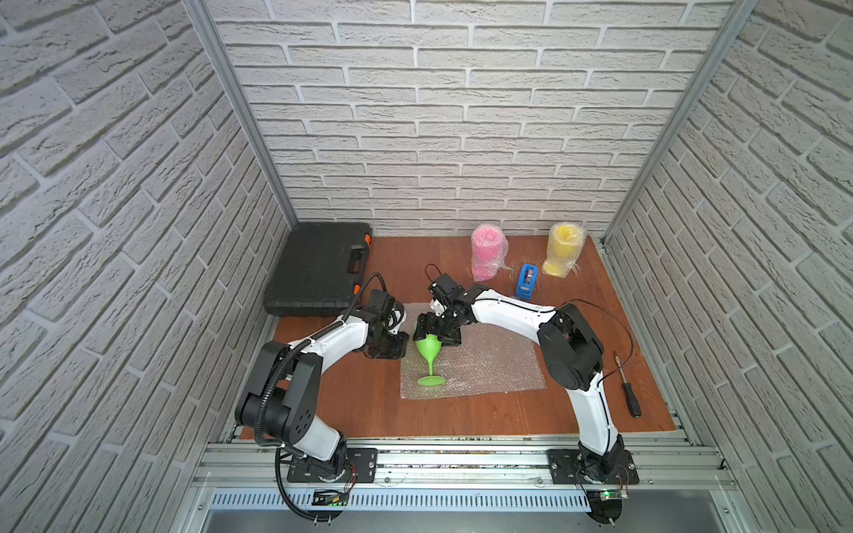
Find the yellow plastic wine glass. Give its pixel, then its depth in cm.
(563, 247), 99.2 cm
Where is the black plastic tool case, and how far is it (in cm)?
(317, 271), 103.0 cm
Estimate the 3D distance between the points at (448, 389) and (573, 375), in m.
0.409
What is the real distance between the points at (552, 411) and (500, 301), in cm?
39.7
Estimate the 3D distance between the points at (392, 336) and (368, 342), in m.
0.135
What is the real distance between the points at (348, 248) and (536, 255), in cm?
67.2
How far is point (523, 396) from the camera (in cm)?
86.0
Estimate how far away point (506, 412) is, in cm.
84.0
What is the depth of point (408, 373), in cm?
87.3
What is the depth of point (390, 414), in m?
0.834
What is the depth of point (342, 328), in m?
0.599
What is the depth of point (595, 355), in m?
0.573
